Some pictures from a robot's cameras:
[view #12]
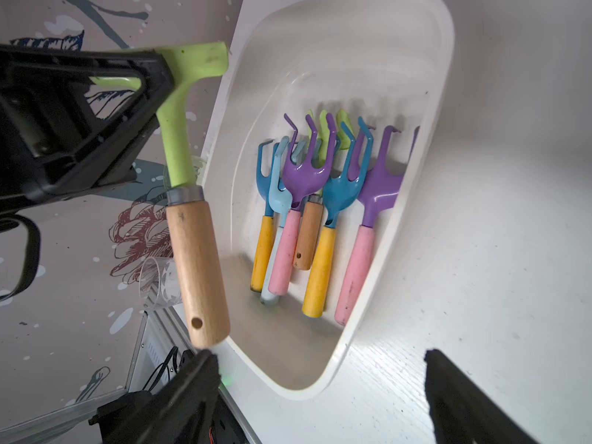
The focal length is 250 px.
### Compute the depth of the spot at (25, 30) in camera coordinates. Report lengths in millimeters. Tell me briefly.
That's 370 mm.

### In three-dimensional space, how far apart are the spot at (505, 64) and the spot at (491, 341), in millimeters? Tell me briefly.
~223 mm

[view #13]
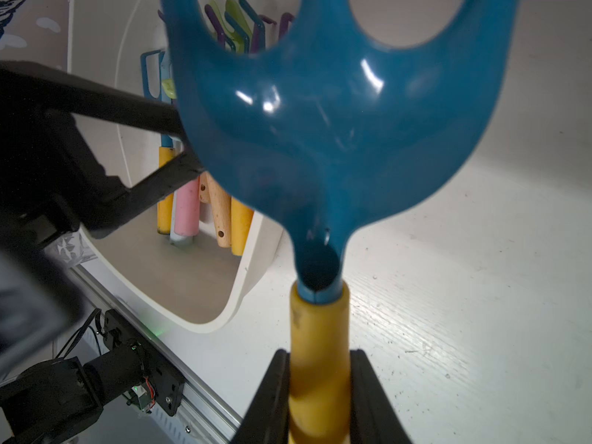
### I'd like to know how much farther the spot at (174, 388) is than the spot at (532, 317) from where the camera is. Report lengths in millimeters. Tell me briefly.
About 217 mm further away.

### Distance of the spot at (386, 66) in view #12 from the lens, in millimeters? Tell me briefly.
273 mm.

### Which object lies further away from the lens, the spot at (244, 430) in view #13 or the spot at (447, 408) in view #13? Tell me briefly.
The more distant is the spot at (447, 408) in view #13.

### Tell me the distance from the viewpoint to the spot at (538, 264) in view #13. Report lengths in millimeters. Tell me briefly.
Close to 158 mm.

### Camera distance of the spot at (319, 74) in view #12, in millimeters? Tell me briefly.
That's 336 mm.

